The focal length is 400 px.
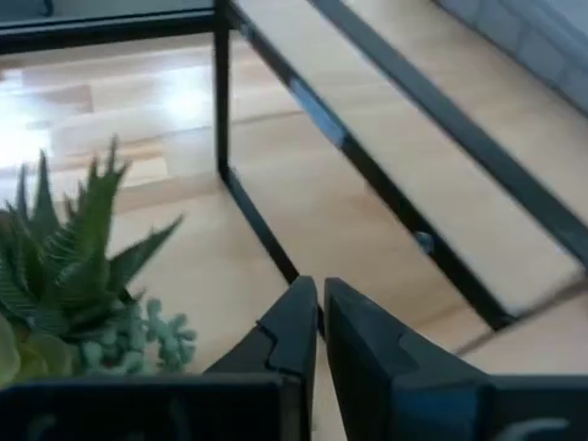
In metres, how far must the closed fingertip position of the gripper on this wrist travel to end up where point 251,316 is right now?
0.155

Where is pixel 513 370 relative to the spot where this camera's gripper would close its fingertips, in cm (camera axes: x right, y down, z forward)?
(13.3, 7.6, 14.5)

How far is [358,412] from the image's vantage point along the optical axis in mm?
72

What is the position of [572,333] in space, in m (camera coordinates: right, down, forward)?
(0.190, 0.078, 0.273)

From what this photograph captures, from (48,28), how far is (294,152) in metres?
0.269

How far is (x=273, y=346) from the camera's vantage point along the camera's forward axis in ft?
0.217

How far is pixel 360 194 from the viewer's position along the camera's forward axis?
0.319 metres

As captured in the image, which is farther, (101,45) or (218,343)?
(101,45)

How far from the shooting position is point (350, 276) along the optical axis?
279mm

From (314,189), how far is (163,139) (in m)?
0.133

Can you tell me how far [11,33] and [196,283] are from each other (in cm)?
31.4

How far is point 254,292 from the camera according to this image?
26.5 cm

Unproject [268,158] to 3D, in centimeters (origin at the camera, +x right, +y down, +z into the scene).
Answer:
(-2.1, -5.1, 32.9)

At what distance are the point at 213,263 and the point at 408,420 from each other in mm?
232

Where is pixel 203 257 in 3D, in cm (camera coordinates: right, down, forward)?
(-6.3, 2.6, 27.4)

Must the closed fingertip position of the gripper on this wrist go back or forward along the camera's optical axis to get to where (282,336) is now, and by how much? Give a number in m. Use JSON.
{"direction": "back", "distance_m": 0.040}

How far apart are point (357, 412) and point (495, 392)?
0.143ft

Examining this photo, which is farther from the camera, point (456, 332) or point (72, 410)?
point (456, 332)

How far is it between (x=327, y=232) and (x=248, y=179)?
0.076 meters

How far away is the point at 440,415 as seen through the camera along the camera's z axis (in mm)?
43

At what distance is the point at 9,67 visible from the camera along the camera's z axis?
1.169 feet

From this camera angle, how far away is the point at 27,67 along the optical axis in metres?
0.359

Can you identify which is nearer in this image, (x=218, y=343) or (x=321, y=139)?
(x=218, y=343)

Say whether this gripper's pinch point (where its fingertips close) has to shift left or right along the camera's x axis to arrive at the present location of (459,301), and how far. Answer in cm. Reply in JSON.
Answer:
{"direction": "right", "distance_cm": 10.8}

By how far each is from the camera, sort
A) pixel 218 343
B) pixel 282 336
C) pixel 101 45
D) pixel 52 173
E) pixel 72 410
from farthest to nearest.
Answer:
pixel 101 45, pixel 52 173, pixel 218 343, pixel 282 336, pixel 72 410

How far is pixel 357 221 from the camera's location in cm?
30.4

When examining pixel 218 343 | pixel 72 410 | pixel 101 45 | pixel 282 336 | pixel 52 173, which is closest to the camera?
pixel 72 410
